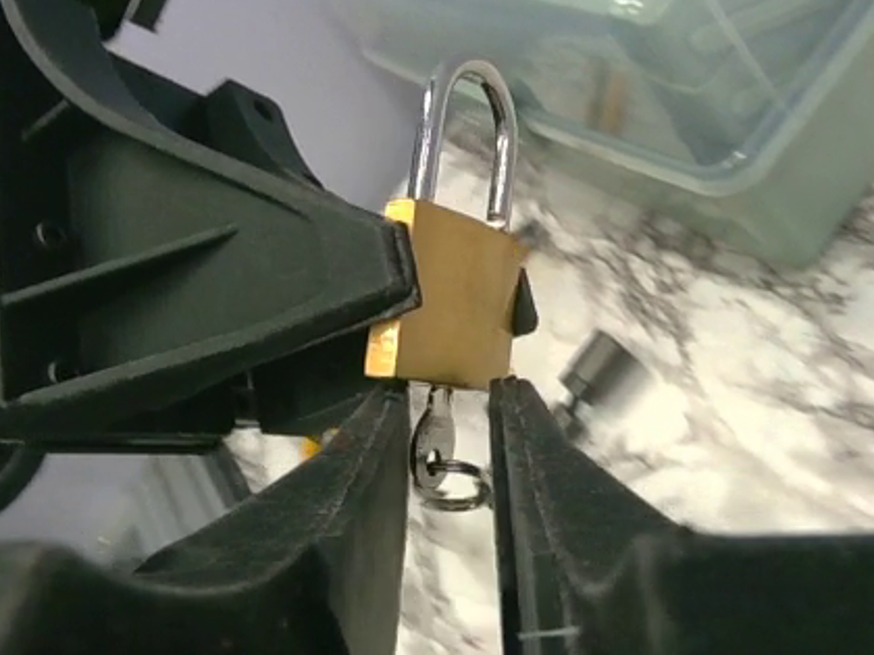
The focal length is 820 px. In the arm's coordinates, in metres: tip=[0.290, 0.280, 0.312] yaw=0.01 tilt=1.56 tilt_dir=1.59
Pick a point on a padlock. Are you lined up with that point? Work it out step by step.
Padlock: at (454, 342)
Going straight down, the gripper lands at: (455, 397)
Gap right in the image ~ 0.006 m
Gap up in the image ~ 0.006 m
Image right, in the arm's axes = (cos(yaw), sin(yaw)) = (cos(0.01), sin(0.01)) = (1.000, 0.010)
Image up, in the arm's axes = (-sin(yaw), cos(yaw)) = (-0.010, 1.000)
Move = gap right * image right + gap up * image up = 0.006 * (1.000, 0.010) + 0.006 * (-0.010, 1.000) = (0.006, 0.006) m
Target = tip + move = (0.290, 0.280) + (0.006, 0.006) = (0.296, 0.286) m
Length of the move = sqrt(0.006**2 + 0.006**2) = 0.008 m
Lined up (within 0.02 m)? 0.008 < 0.02, so yes
